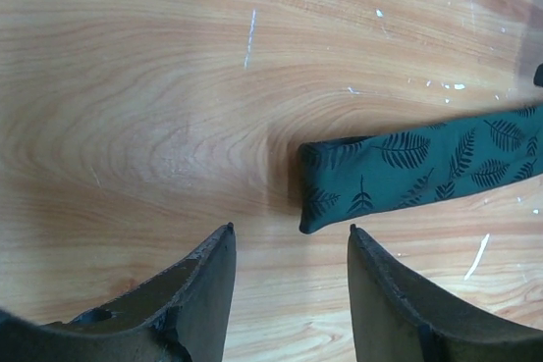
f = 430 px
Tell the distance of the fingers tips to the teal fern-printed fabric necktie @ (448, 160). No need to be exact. 0.11 metres
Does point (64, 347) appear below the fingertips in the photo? yes
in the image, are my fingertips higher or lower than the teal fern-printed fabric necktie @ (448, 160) lower
